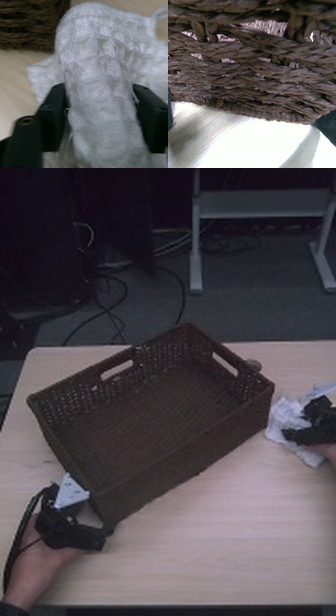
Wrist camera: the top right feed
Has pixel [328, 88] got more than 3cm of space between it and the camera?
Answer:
yes
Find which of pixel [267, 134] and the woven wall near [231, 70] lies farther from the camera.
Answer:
pixel [267, 134]
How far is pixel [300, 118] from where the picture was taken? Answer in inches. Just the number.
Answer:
3.7
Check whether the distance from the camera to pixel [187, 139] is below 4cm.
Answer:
no
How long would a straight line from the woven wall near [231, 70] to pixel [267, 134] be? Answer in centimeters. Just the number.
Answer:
5.7
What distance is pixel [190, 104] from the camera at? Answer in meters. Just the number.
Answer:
0.099
